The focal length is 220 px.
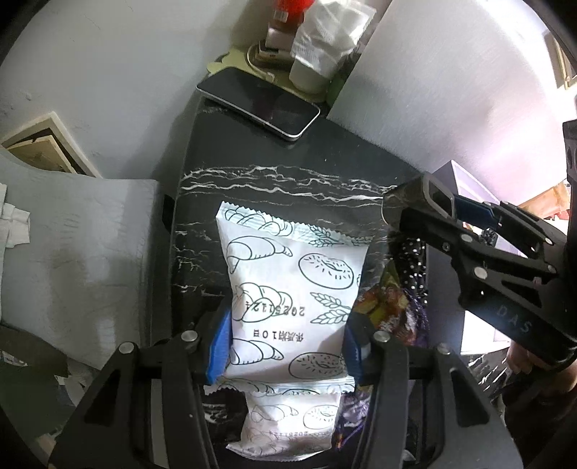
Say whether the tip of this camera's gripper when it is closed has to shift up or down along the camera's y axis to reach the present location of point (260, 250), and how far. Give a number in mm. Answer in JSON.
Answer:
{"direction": "up", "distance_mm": 28}

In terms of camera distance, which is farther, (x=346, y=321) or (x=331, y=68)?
(x=331, y=68)

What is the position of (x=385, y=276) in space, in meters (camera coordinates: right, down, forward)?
(0.083, 0.033, 0.174)

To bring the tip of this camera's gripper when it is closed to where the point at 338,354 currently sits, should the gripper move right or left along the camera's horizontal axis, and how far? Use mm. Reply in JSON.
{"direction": "right", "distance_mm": 24}

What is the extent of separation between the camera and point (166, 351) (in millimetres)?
65

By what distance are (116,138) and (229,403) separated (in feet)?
2.339

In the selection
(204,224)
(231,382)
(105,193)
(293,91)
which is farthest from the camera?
(105,193)

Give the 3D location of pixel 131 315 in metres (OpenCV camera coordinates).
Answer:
(-0.387, 0.192, 0.429)

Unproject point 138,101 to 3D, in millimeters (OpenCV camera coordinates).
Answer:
(-364, -332, 376)

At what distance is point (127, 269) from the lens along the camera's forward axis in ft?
1.483

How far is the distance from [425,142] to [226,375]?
1.085 feet

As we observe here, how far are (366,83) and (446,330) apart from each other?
0.951 ft

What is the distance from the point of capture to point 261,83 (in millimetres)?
249

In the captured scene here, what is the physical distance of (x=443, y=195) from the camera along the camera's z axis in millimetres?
134

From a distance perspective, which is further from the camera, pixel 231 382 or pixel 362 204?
pixel 362 204

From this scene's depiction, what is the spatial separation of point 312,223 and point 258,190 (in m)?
0.060

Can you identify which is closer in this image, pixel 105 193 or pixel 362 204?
pixel 362 204

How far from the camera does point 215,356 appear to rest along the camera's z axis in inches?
2.83

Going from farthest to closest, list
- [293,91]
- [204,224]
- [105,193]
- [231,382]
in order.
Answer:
[105,193] > [293,91] > [204,224] > [231,382]

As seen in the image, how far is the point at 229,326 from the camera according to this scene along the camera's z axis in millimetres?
93

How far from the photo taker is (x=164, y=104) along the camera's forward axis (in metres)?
0.401

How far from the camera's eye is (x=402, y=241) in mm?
225

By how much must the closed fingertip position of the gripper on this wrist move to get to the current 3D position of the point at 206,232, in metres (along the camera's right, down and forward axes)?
(-0.070, -0.039, 0.054)

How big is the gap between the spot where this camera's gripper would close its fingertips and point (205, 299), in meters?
0.079

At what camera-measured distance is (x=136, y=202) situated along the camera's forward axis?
1.642 feet

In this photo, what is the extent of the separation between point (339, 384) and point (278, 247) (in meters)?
0.080

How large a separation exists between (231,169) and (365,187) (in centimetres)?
15.0
